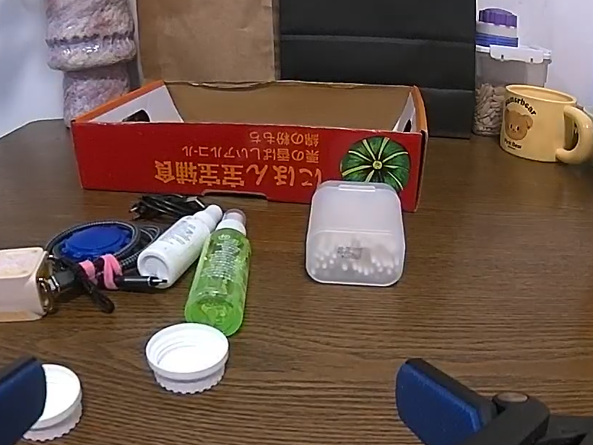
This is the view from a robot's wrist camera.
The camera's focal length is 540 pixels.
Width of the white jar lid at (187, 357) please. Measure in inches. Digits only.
1.6
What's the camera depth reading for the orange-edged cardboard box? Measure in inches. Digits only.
17.6
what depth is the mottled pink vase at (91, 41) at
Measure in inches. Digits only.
27.4
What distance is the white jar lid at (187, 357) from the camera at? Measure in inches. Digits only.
10.3
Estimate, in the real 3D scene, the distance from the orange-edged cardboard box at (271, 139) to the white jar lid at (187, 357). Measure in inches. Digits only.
9.5
